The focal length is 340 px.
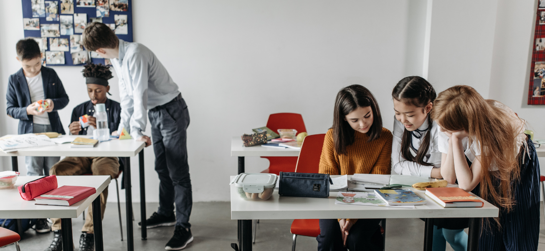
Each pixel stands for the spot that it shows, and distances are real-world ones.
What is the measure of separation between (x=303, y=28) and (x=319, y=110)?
819mm

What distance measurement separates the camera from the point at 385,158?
5.93 feet

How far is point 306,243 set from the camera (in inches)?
99.1

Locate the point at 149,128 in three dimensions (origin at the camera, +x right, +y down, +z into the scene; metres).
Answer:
(-1.23, 0.03, 3.42)

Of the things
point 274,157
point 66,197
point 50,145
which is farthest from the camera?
point 274,157

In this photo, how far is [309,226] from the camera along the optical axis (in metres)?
1.73

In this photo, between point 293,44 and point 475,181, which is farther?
point 293,44

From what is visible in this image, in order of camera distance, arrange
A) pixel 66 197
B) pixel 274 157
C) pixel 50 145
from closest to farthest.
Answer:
pixel 66 197
pixel 50 145
pixel 274 157

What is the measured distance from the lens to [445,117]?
1.38 m

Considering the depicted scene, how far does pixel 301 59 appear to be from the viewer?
11.0ft

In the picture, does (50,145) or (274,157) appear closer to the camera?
(50,145)

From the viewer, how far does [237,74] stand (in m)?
3.33

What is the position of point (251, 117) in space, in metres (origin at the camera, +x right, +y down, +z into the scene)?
(-0.21, -0.08, 3.41)

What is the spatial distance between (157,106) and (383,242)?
5.85ft

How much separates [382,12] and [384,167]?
206 cm

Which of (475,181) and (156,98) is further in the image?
(156,98)

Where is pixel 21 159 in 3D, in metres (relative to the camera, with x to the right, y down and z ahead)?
(-2.48, 0.34, 3.36)

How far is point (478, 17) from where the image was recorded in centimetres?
303

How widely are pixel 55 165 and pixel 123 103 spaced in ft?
2.07

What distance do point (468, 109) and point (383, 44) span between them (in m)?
2.18

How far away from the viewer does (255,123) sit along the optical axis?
135 inches

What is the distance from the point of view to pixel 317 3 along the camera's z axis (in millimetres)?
3270

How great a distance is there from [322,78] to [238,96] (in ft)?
2.78
